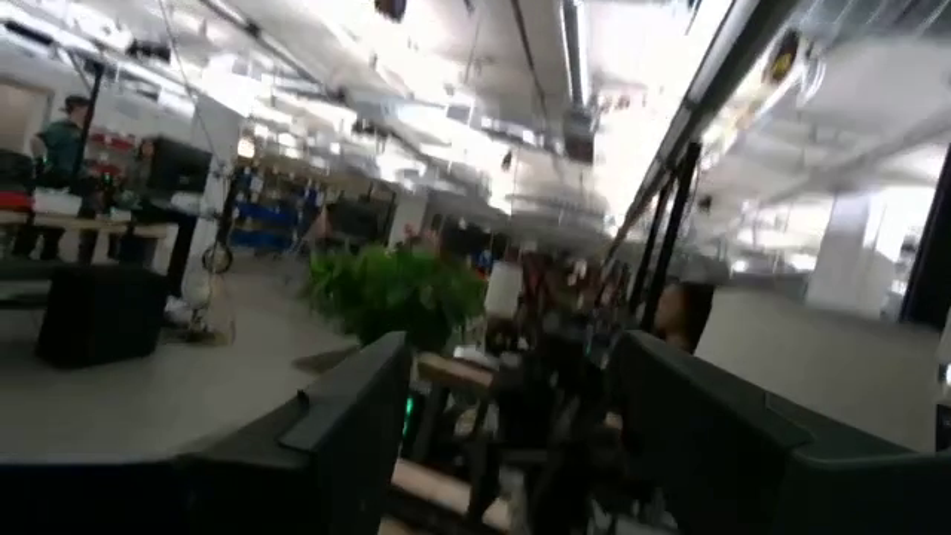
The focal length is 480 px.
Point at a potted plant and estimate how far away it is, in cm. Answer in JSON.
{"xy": [407, 290], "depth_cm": 59.4}
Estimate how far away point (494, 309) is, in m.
2.561
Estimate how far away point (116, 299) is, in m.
3.150
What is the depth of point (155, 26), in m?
4.512
